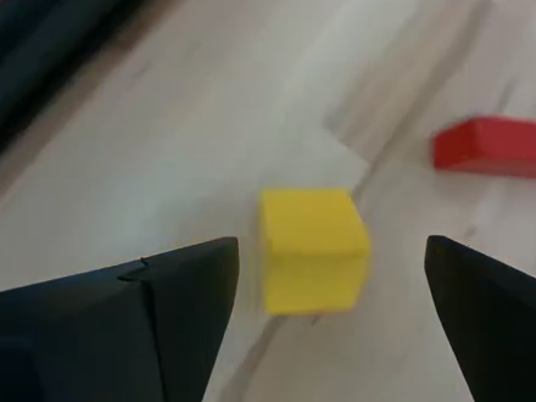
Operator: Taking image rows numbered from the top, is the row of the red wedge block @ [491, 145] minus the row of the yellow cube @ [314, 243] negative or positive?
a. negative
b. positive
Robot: a.
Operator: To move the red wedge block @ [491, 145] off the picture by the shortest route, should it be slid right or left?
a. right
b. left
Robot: a.
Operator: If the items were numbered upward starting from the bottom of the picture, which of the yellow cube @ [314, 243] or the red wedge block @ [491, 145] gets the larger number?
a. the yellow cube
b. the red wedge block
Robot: b.
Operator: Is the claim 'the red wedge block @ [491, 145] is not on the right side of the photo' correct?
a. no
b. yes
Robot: a.
